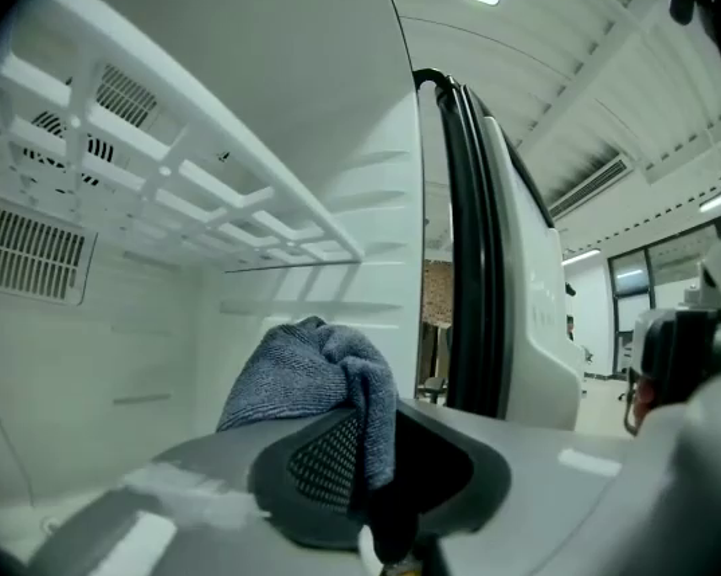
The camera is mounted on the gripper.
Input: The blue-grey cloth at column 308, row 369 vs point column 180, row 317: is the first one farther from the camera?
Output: No.
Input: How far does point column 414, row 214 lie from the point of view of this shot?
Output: ~13.0 centimetres.
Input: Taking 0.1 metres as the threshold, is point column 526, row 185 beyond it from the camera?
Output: Yes.
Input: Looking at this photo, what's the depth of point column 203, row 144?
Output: ~16.4 centimetres.
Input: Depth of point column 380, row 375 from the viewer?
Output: ~9.5 centimetres.
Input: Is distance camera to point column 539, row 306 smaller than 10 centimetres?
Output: No.
